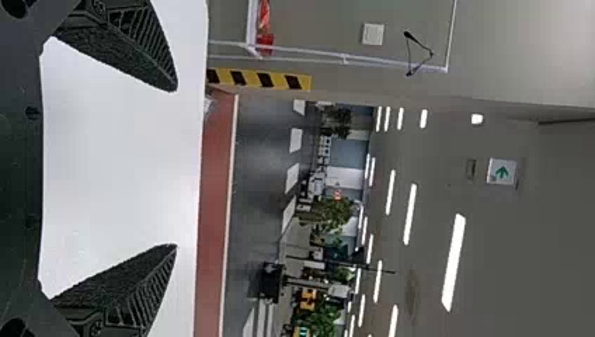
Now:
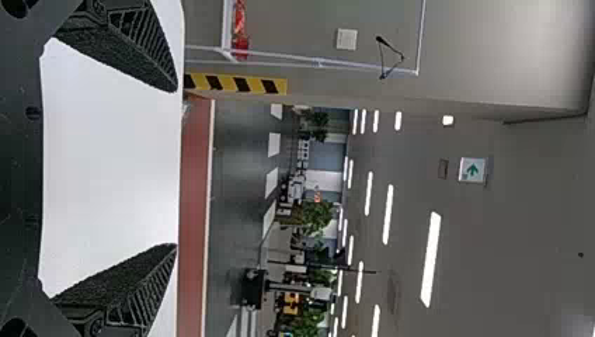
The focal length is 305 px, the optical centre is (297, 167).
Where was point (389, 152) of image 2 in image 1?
[413, 150]
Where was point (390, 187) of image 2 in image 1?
[413, 186]
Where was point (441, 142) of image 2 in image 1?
[469, 142]
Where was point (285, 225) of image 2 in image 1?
[305, 221]
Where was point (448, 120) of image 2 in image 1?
[477, 119]
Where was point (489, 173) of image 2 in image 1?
[520, 176]
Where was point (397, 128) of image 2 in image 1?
[422, 126]
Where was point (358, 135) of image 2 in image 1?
[381, 132]
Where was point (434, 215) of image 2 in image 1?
[458, 217]
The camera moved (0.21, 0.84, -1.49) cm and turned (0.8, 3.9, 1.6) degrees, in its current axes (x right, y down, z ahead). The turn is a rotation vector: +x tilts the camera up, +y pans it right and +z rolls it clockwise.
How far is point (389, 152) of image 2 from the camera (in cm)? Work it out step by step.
Match in image 1: (413, 150)
Lens distortion: small
Corrected for the turn = (413, 150) rotated by (-0.8, -3.9, -1.6) degrees = (389, 152)
Disparity in x = 389 - 389 = 0 px, too small to triangulate
Depth by eye ≈ 681.6 cm
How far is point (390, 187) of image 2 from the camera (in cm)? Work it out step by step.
Match in image 1: (413, 186)
Lens distortion: small
Corrected for the turn = (413, 186) rotated by (-0.8, -3.9, -1.6) degrees = (390, 187)
Disparity in x = 390 - 390 = 0 px, too small to triangulate
Depth by eye ≈ 635.8 cm
